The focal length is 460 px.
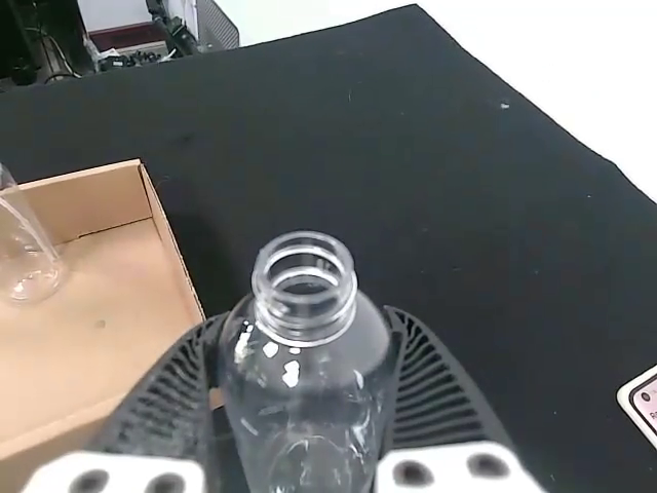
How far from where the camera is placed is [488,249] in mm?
315

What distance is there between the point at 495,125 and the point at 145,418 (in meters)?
0.357

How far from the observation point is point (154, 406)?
0.304 feet

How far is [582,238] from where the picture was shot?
12.78 inches

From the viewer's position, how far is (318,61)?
1.316 ft

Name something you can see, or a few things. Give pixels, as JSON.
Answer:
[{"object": "upright clear bottle", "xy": [305, 282]}, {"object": "cardboard box", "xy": [155, 220]}]

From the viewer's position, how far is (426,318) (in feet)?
0.937

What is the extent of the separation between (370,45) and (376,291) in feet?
0.784

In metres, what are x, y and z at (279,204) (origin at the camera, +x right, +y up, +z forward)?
(-0.030, 0.024, 0.320)

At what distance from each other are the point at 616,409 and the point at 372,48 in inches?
12.93

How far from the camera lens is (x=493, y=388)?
0.267 m

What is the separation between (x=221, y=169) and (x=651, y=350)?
30.2 cm

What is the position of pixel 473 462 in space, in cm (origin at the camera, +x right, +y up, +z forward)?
(2.5, -3.7, 7.8)

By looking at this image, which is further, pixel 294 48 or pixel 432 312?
pixel 294 48

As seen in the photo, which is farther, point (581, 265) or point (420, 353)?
point (581, 265)

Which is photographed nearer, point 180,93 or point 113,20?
point 180,93

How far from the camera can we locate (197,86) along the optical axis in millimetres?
374

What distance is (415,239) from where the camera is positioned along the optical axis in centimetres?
31.4
